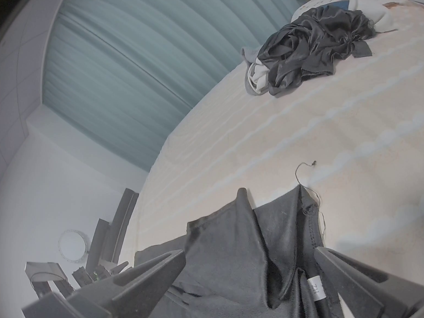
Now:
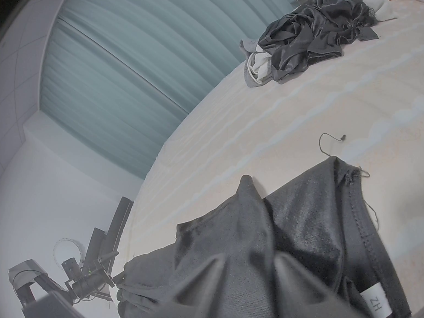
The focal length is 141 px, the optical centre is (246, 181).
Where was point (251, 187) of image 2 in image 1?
[245, 199]
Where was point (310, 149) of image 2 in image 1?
[289, 170]
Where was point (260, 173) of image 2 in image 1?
[252, 185]
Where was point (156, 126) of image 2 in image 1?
[160, 119]
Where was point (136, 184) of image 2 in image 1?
[140, 176]
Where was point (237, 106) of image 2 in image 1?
[237, 113]
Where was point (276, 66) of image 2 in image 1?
[273, 82]
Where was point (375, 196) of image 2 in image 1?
[326, 213]
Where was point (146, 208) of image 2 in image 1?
[153, 202]
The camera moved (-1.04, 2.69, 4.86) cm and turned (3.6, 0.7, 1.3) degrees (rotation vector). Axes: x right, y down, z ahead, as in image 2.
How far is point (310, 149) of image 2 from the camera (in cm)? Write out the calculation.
Match in image 1: (289, 170)
Lens distortion: too large to triangulate
Estimated depth ~ 13.1 cm
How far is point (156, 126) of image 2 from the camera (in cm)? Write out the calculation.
Match in image 1: (160, 119)
Lens distortion: too large to triangulate
Estimated depth ~ 157.0 cm
